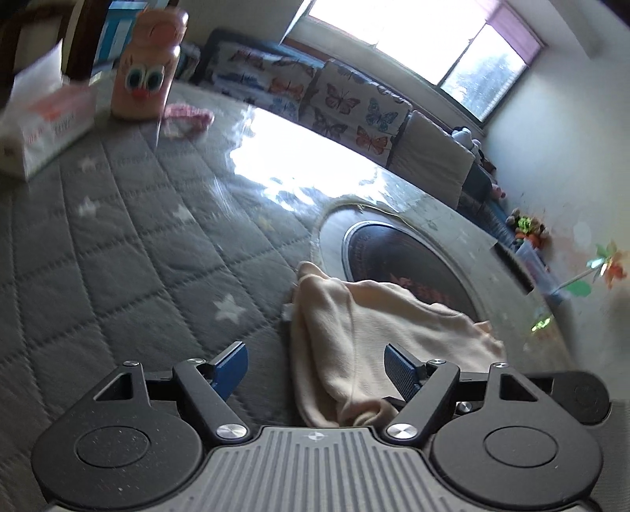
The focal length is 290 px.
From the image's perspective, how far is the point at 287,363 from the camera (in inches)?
7.53

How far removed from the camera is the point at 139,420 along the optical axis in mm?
57

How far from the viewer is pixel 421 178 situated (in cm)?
178.5

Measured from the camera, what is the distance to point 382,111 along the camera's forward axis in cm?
155.2

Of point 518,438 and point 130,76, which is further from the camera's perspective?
point 130,76

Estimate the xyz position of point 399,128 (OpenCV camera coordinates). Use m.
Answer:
(0.513, -0.938, 1.633)

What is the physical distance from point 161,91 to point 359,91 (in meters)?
1.54

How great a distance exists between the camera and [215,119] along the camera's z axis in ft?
1.24

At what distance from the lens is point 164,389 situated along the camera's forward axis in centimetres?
7.8

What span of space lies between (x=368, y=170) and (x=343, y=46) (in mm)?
2158

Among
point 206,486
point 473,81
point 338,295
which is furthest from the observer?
point 473,81

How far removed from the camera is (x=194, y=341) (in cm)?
16.8

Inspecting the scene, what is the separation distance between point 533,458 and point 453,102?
3094mm

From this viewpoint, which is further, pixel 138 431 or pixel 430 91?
pixel 430 91

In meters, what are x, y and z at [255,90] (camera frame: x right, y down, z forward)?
(-0.333, -0.996, 1.312)

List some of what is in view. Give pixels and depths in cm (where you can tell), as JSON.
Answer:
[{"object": "white tissue box", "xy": [43, 126]}, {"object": "pink cartoon-faced bottle", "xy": [150, 67], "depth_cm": 23.4}]

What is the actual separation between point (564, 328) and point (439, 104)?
7.121 feet

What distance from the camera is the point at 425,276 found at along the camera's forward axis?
1.218ft
